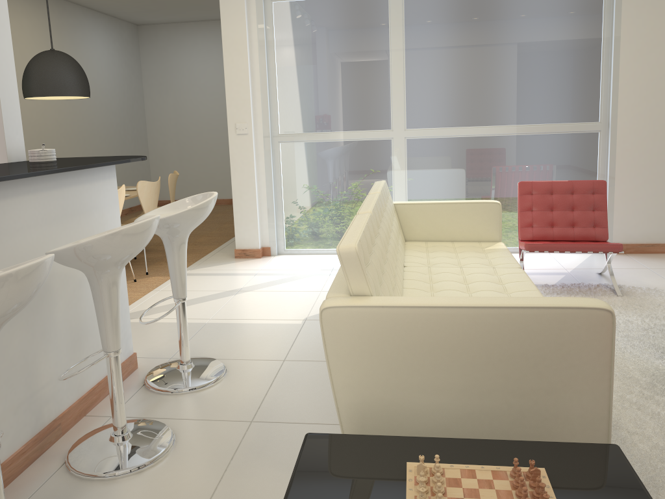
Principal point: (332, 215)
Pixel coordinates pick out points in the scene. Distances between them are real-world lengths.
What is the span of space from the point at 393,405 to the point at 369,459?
0.40m

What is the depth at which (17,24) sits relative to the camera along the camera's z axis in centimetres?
699

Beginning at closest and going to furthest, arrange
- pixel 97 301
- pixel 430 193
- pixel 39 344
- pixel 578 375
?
1. pixel 578 375
2. pixel 97 301
3. pixel 39 344
4. pixel 430 193

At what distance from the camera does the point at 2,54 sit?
3.19 meters

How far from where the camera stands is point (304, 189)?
5995mm

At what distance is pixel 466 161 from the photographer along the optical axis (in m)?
5.73

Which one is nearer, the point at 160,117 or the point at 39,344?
the point at 39,344

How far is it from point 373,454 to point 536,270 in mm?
3865

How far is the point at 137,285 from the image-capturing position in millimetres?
5152

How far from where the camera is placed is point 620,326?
145 inches

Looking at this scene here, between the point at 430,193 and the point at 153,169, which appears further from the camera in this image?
the point at 153,169

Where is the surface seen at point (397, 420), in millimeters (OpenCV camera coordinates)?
(228, 715, 2011)

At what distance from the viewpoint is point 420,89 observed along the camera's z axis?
5.68m

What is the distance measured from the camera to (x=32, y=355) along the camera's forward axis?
2.44 metres

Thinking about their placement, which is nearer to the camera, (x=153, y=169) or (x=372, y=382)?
(x=372, y=382)

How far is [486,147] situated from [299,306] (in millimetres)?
2595

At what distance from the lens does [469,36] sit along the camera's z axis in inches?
218

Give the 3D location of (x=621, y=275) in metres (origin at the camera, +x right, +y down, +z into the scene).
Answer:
(2.43, 0.51, 4.84)

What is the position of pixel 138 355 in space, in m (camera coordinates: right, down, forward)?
(-1.19, 0.86, 3.53)

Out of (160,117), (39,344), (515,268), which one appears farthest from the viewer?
(160,117)

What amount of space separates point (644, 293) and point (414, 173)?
2.36m

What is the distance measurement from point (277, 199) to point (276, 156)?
1.49ft

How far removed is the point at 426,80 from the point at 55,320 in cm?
416
